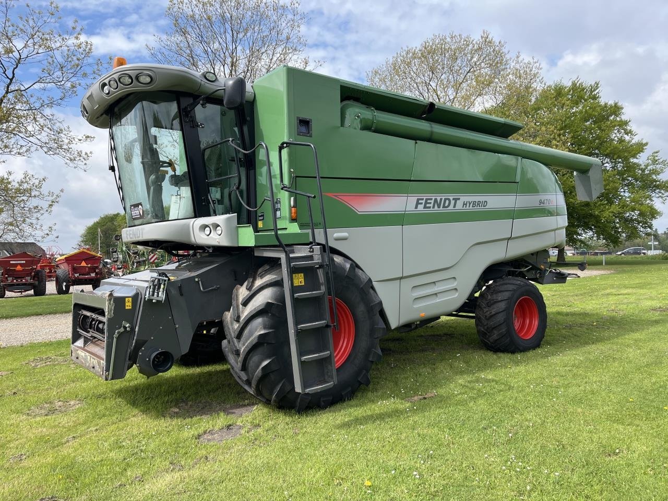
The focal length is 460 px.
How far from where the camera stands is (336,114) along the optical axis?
4.80m

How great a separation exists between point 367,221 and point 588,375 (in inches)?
116

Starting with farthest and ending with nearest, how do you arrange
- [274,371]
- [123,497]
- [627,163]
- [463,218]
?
1. [627,163]
2. [463,218]
3. [274,371]
4. [123,497]

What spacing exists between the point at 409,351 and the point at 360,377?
2.23 meters

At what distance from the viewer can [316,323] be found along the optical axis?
157 inches

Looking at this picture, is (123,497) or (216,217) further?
(216,217)

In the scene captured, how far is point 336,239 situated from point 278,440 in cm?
199

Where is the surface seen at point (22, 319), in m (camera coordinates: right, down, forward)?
(-7.60, 1.69, 11.20)

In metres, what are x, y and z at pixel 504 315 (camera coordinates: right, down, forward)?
(2.26, 0.87, 6.07)

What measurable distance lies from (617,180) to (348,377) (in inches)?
1146

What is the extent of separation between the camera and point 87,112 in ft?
16.1

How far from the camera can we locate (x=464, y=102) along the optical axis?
23.8 metres

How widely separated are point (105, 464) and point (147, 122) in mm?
3070

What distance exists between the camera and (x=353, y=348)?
443cm

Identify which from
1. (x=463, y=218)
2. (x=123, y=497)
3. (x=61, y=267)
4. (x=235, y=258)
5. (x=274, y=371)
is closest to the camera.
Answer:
(x=123, y=497)

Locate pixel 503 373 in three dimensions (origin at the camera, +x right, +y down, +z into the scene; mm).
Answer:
(1928, 1401, 5207)

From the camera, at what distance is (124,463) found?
3.23 m

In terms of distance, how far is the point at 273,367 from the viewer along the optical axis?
12.6ft

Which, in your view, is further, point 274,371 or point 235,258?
point 235,258

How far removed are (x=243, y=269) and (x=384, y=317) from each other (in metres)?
1.64

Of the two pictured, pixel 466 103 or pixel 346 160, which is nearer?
pixel 346 160

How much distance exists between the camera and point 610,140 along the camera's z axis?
2850 cm

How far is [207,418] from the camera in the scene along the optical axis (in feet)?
13.3
